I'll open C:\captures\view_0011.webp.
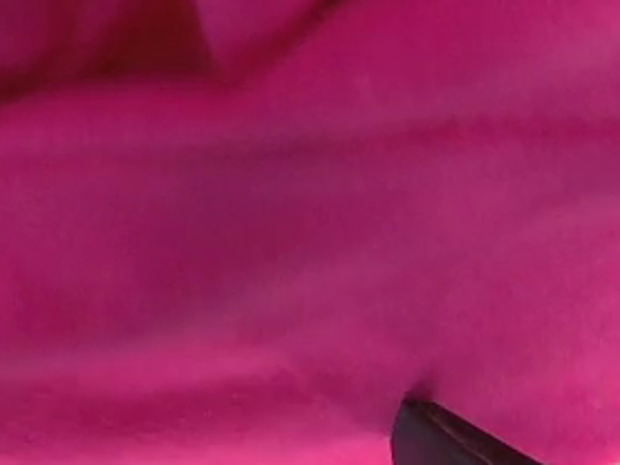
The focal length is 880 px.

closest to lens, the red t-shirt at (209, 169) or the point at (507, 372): red t-shirt at (209, 169)
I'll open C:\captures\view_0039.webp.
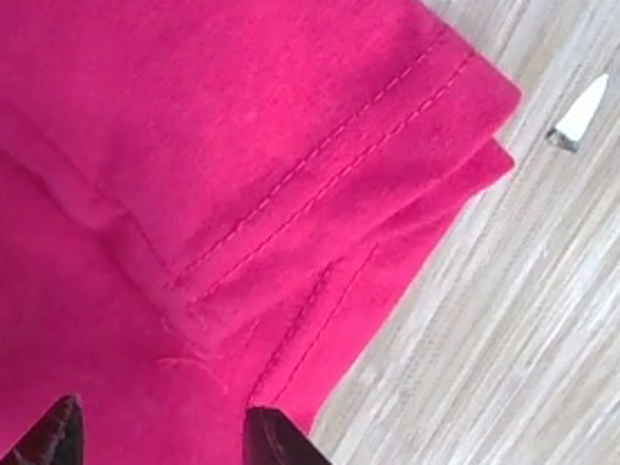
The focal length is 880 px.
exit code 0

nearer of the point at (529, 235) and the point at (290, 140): point at (290, 140)
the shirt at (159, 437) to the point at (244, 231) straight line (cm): 5.2
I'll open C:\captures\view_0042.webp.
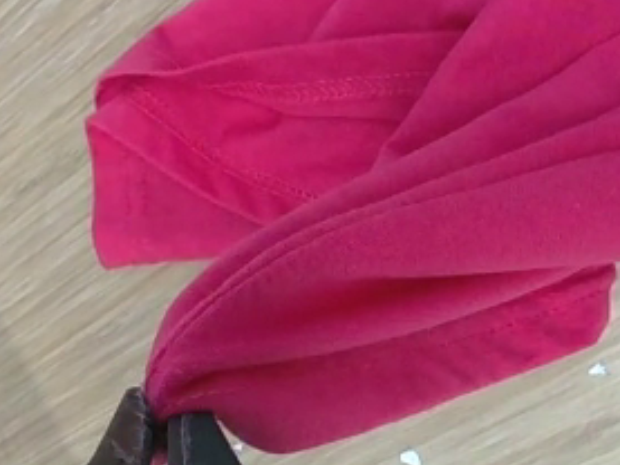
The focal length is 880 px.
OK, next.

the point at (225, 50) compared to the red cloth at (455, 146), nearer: red cloth at (455, 146)
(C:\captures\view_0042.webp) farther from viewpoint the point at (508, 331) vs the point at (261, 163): point at (261, 163)
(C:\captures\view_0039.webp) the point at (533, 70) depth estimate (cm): 18.0
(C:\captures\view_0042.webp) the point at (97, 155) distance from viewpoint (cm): 31.8
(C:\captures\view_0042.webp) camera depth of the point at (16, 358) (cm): 34.5
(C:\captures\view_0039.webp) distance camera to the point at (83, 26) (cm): 14.2
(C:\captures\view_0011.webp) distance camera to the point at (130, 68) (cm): 10.7
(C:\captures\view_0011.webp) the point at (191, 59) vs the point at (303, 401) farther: point at (303, 401)
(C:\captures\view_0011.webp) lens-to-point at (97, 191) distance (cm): 11.0
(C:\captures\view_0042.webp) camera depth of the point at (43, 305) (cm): 34.1
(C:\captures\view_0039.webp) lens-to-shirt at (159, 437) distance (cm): 18.7
